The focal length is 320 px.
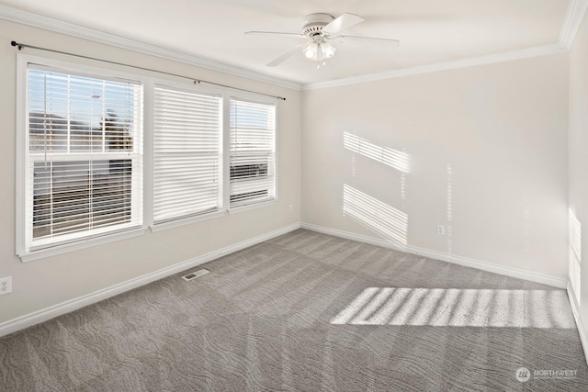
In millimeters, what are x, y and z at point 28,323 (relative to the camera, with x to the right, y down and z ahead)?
(-2176, 1048, 2592)

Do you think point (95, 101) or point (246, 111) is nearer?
point (95, 101)

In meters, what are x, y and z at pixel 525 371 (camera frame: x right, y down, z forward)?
(1.52, 1.15, 2.07)

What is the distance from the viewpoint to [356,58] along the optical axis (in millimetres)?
3688

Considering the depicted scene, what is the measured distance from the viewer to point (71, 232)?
2861 millimetres

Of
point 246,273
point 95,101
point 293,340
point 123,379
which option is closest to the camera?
point 123,379

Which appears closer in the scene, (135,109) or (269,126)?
(135,109)

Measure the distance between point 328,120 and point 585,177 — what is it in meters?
3.40

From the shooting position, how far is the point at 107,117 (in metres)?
3.03

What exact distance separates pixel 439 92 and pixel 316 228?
280 cm

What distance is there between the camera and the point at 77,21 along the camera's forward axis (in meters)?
2.65

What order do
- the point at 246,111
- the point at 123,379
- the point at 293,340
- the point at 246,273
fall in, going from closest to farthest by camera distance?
1. the point at 123,379
2. the point at 293,340
3. the point at 246,273
4. the point at 246,111

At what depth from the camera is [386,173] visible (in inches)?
178

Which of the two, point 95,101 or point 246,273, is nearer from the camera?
point 95,101

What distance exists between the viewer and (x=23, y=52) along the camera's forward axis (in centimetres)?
249

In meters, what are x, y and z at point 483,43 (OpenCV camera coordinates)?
(1.91, -1.54, 3.18)

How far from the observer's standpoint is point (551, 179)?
3.29 metres

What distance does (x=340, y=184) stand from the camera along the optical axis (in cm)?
509

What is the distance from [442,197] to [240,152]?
2768 millimetres

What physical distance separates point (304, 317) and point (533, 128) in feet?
10.1

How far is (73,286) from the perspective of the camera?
286 centimetres

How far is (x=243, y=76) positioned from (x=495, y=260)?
394 centimetres

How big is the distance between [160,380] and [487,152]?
3895 mm
